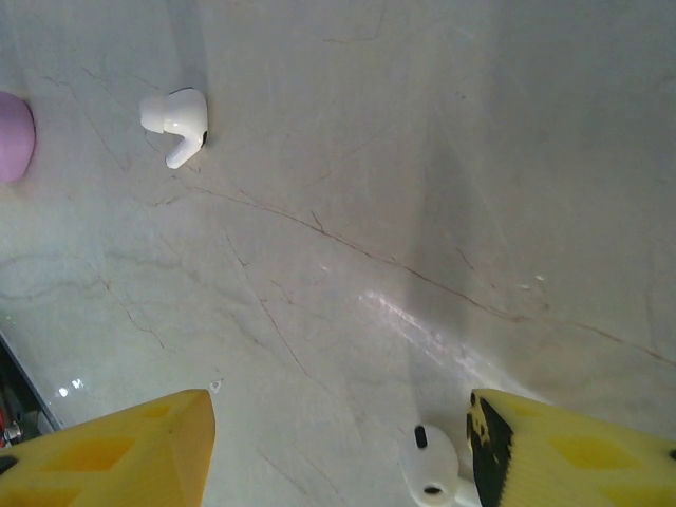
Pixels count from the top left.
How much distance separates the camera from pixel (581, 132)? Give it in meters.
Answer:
Approx. 0.085 m
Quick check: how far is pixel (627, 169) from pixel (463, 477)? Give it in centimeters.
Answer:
Approx. 8.9 cm
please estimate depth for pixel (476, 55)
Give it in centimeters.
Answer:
Approx. 9.4 cm
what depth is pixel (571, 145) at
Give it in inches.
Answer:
Approx. 3.4 in
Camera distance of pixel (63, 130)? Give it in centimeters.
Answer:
Approx. 21.6 cm
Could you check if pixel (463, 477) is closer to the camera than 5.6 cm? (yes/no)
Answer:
No
